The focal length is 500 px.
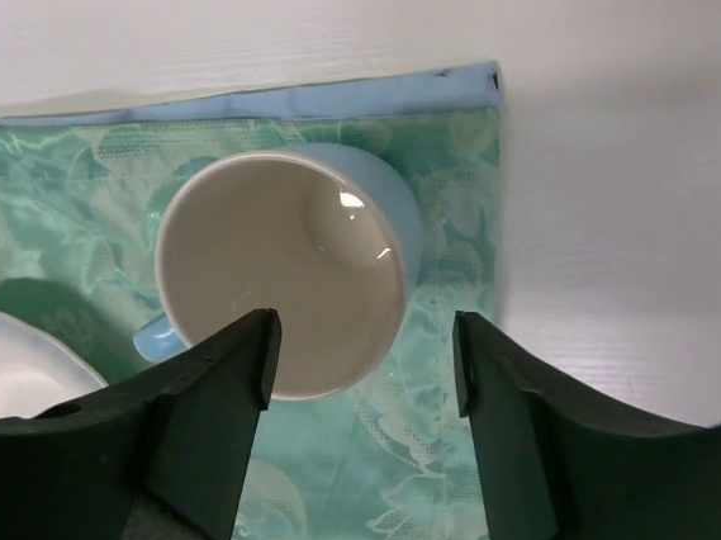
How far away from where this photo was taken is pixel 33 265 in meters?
0.294

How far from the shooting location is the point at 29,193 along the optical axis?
27.8 cm

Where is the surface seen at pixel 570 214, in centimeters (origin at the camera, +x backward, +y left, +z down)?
(-22.8, -9.9, -2.6)

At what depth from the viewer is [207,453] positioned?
102 millimetres

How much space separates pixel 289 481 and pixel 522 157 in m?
0.222

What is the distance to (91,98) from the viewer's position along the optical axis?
0.260m

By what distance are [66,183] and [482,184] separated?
217mm

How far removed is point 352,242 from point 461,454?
133mm

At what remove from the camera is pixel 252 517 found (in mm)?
306

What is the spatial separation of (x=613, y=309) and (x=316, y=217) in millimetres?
153

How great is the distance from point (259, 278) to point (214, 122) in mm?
90

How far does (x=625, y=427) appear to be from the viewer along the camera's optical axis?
0.208 ft

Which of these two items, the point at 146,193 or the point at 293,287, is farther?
the point at 146,193

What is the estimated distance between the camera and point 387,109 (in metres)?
0.231

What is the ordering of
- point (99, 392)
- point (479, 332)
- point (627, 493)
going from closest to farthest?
point (627, 493), point (99, 392), point (479, 332)

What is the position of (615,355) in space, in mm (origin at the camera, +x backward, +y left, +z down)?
(-243, -128, 43)

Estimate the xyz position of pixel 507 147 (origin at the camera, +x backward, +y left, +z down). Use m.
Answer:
(-0.225, -0.068, -0.056)

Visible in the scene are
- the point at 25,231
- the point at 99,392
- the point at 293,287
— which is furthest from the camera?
the point at 25,231

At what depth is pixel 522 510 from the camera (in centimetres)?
8.5

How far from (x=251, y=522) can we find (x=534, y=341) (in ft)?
0.664

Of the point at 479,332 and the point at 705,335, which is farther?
the point at 705,335

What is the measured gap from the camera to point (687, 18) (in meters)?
0.195

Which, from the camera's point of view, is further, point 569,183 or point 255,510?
point 255,510
